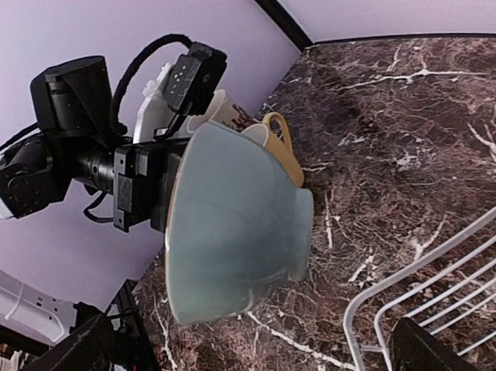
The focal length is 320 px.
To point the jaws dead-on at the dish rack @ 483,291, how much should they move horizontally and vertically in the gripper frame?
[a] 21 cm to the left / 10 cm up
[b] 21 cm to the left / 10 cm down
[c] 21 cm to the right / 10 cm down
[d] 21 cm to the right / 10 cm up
c
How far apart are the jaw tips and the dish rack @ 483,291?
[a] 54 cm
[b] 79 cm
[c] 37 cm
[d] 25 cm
d
